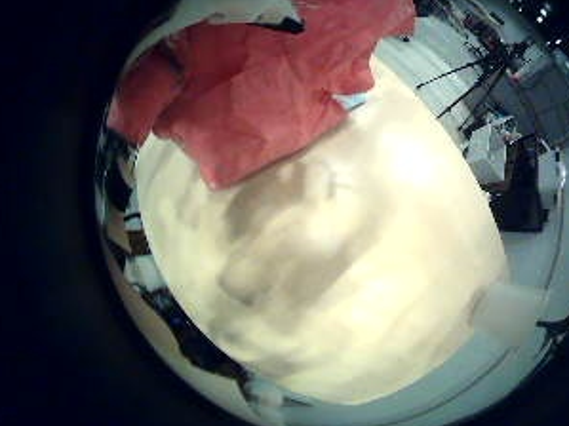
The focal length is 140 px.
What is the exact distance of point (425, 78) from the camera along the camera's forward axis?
0.520m

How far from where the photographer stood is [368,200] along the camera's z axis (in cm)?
18.6

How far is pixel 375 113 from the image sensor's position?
0.171 m

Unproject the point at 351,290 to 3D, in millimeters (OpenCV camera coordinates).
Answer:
(92, 128, 203)

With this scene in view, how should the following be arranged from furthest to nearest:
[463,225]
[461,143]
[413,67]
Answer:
[413,67], [461,143], [463,225]

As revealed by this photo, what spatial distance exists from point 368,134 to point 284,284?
11.05 inches

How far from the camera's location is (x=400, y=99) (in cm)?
15.1

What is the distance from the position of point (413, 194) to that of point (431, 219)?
58 millimetres

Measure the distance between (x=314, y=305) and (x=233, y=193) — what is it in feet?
0.723

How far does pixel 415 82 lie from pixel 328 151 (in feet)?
5.344

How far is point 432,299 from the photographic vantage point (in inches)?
6.24

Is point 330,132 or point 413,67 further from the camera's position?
point 413,67

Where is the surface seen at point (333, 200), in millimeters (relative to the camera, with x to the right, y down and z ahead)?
(70, -17, 201)

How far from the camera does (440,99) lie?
0.496m

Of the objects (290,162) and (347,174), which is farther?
(290,162)

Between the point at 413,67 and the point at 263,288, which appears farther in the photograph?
the point at 413,67

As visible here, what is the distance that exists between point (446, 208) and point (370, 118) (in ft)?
0.730

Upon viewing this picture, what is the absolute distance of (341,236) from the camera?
0.201m

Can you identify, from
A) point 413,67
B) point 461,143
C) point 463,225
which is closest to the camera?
point 463,225

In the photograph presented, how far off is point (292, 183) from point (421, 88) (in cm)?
167.7

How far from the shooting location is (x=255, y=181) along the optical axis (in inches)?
9.25

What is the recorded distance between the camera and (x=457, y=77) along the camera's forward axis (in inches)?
10.77

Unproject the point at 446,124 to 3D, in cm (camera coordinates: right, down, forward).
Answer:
(137.1, -77.4, 52.5)
